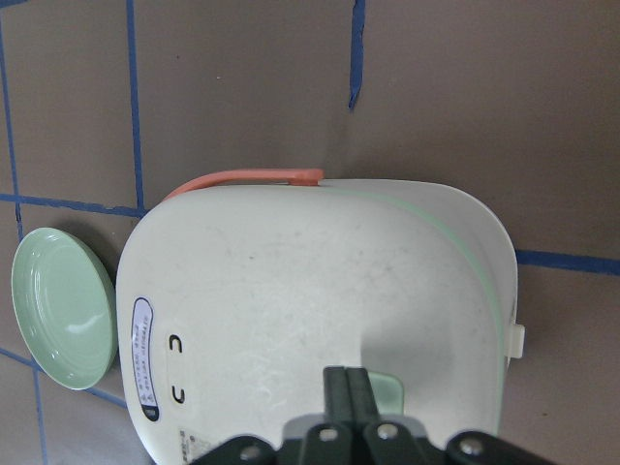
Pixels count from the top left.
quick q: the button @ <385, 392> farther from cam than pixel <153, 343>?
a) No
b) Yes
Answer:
a
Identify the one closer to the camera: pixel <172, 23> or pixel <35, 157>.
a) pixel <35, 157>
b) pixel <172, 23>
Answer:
b
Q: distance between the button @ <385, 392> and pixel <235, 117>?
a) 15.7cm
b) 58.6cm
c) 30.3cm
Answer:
c
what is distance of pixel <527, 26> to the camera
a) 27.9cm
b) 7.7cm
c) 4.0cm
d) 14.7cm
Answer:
a
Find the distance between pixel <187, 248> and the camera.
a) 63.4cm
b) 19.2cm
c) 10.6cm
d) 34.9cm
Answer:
b
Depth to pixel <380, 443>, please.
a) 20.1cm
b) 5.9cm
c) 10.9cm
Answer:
c
